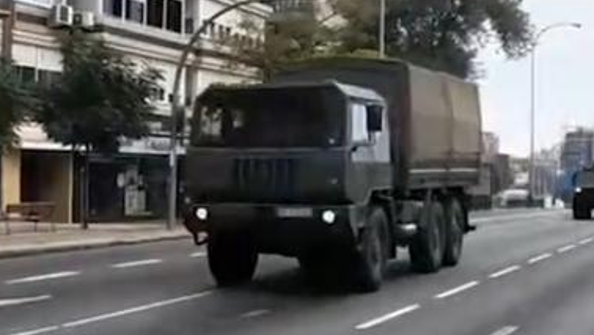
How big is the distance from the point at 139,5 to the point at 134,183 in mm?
6970

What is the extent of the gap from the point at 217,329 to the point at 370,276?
475 cm

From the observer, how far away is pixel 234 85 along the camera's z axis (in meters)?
18.3

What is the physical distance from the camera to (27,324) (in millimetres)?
14059

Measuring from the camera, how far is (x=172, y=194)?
119ft

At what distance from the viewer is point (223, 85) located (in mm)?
18508

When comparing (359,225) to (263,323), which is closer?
(263,323)

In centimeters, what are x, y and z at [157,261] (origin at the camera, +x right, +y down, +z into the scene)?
(-262, 177, 2384)

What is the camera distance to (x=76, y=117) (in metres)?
34.9

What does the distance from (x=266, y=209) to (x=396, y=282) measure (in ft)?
12.3

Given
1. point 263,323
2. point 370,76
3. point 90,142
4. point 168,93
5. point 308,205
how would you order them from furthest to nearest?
point 168,93 > point 90,142 > point 370,76 > point 308,205 > point 263,323

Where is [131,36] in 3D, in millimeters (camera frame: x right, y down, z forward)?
(-6379, -5020, 48883)

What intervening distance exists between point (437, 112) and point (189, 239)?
11886mm

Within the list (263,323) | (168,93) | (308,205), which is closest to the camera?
(263,323)

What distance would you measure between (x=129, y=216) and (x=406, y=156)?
2917 centimetres

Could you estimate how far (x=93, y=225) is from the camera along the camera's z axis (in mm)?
39303

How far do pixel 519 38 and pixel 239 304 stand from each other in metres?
62.9

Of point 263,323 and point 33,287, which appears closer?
point 263,323

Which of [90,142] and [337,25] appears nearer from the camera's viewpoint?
[90,142]

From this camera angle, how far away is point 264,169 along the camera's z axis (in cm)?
1758

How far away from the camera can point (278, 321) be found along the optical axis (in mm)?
14761

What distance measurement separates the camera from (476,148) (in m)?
26.1

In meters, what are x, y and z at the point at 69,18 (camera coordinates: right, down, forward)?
(-7.92, -5.21, 44.35)
